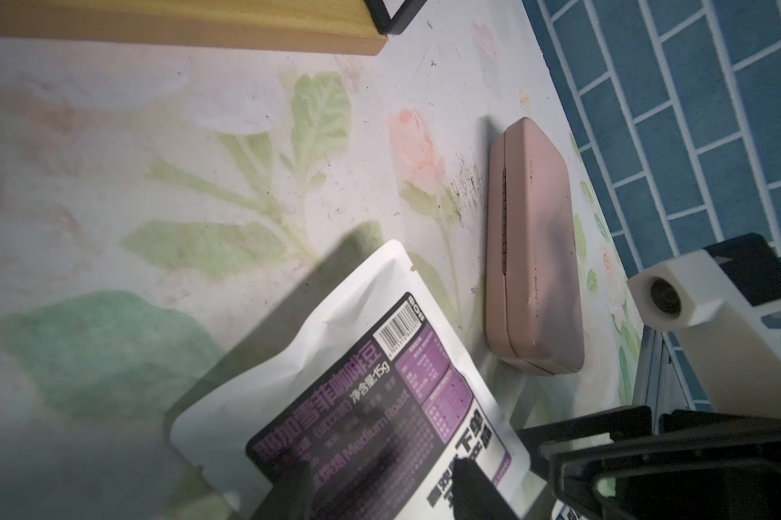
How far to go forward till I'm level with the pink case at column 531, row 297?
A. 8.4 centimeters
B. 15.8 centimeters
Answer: A. 8.4 centimeters
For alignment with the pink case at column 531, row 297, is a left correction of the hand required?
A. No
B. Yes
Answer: A. No
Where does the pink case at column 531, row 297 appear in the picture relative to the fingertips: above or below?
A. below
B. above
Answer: B. above
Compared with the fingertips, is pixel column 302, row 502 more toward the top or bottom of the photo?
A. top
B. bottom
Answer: B. bottom
